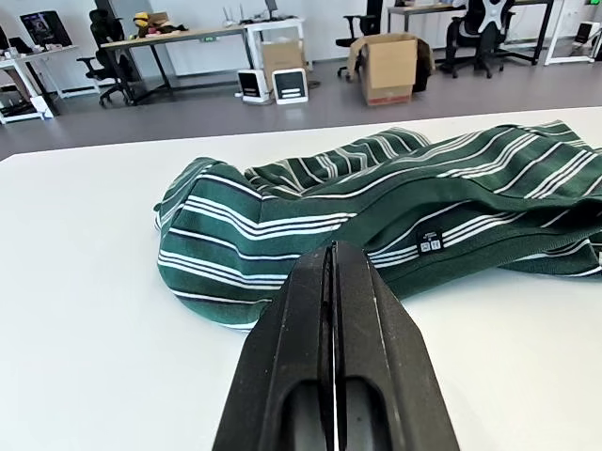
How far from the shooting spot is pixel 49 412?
0.161 meters

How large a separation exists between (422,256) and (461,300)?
39mm

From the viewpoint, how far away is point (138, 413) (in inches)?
6.20

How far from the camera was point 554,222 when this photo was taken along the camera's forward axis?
0.195 meters

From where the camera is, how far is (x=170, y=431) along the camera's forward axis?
15.0 cm

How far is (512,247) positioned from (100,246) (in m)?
0.348

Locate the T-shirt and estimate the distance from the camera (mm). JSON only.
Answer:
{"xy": [395, 207], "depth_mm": 197}

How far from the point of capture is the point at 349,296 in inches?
2.60

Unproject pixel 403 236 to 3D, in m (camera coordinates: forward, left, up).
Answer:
(0.201, -0.066, 0.004)

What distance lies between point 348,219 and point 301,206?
0.036m

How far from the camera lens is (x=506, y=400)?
0.148m

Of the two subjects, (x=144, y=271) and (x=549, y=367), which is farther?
(x=144, y=271)

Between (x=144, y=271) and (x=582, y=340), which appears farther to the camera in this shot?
(x=144, y=271)

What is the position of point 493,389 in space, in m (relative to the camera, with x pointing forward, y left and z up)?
(0.152, -0.098, -0.079)

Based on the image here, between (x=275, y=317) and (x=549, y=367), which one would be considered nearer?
(x=275, y=317)

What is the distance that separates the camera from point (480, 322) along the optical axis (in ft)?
0.596

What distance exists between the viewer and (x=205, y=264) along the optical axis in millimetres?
210

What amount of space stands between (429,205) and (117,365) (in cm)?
23.1
